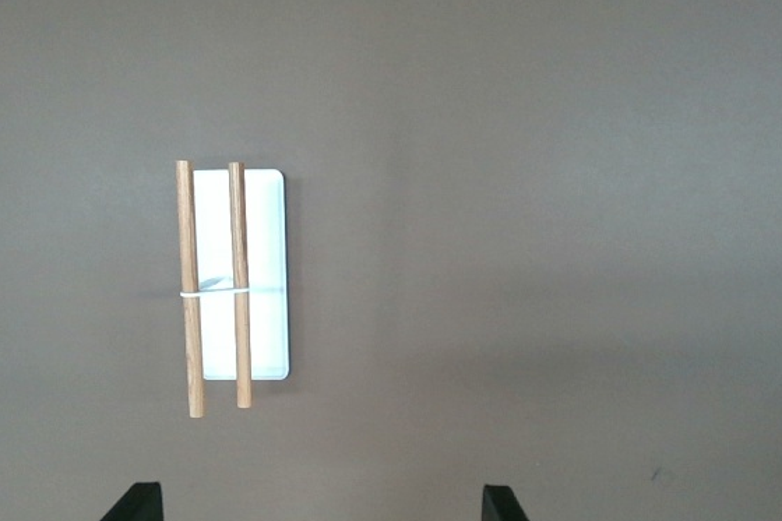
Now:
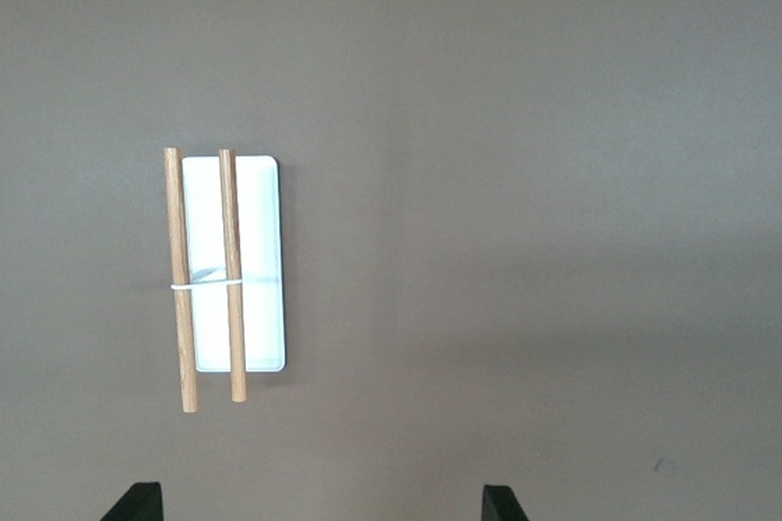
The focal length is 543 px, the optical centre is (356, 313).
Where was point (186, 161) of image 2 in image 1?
[197, 173]
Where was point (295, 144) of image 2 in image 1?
[301, 158]
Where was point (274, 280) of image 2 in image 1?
[279, 289]
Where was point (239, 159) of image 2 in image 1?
[247, 172]
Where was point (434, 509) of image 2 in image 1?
[435, 516]
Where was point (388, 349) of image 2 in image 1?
[390, 358]
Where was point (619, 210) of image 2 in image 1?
[615, 224]
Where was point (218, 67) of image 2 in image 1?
[228, 84]
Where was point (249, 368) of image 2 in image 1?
[254, 375]
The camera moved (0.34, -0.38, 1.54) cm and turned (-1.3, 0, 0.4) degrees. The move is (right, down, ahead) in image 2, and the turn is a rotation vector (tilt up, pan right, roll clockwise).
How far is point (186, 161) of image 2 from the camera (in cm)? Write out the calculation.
In image 1: (197, 173)
Lens distortion: small
Corrected for the turn = (197, 173) rotated by (1.3, 0, -0.4) degrees = (195, 161)
Disparity in x = 195 − 186 = 9 px, too small to triangulate
Estimated depth ≈ 58.9 cm
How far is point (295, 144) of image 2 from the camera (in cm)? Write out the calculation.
In image 1: (301, 158)
Lens distortion: small
Corrected for the turn = (301, 158) rotated by (1.3, 0, -0.4) degrees = (299, 145)
Disparity in x = 299 − 295 = 4 px, too small to triangulate
Estimated depth ≈ 59.1 cm
